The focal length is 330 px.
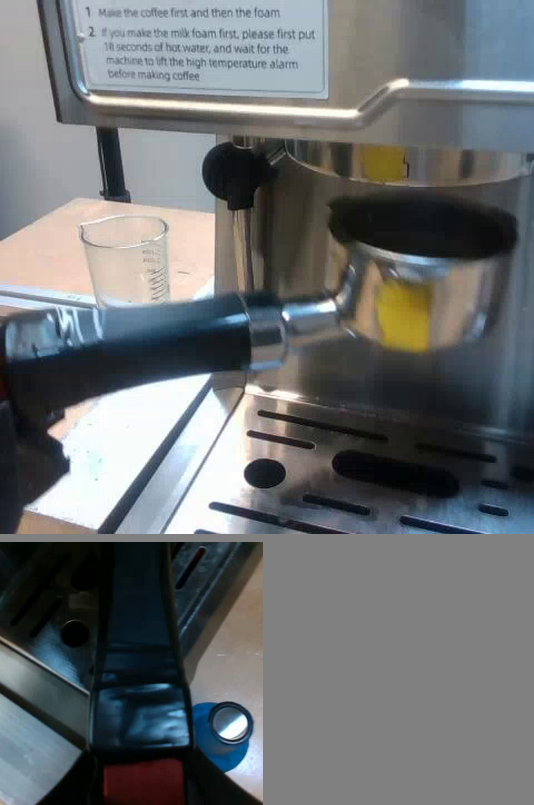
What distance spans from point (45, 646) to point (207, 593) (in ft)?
0.37

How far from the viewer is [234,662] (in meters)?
0.27

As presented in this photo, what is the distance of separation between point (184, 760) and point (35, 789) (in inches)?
5.21

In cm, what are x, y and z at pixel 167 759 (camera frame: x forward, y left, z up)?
(8.3, -0.9, -2.1)

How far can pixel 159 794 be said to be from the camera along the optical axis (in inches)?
3.14

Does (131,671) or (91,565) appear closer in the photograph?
(131,671)

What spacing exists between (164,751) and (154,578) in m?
0.05

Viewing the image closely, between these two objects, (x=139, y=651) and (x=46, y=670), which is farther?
(x=46, y=670)

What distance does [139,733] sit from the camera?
0.266ft

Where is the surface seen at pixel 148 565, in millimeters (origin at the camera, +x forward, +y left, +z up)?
(98, -5, 32)

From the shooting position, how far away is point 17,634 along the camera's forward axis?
22.0 centimetres

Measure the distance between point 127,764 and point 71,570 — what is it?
7.28 inches

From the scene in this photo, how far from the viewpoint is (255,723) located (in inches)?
9.81

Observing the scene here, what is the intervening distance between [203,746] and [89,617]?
4.41 inches

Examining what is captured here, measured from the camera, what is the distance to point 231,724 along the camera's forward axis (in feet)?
0.59

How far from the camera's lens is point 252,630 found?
273 mm

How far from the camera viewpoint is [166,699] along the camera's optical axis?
85 mm

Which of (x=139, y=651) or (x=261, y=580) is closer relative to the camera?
(x=139, y=651)

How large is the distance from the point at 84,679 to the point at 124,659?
123mm

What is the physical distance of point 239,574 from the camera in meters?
0.23

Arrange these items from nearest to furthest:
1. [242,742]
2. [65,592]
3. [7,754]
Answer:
[242,742], [7,754], [65,592]

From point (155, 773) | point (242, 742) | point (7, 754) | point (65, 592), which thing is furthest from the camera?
point (65, 592)

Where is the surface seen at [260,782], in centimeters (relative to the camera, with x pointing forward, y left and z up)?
(23.6, -9.1, -7.7)
